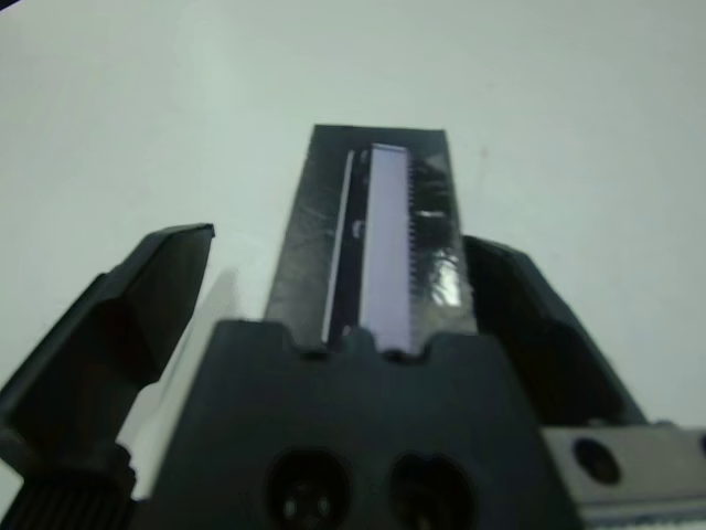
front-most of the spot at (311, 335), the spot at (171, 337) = spot at (311, 335)
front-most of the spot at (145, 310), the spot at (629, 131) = spot at (145, 310)
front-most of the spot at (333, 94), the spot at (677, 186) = spot at (677, 186)
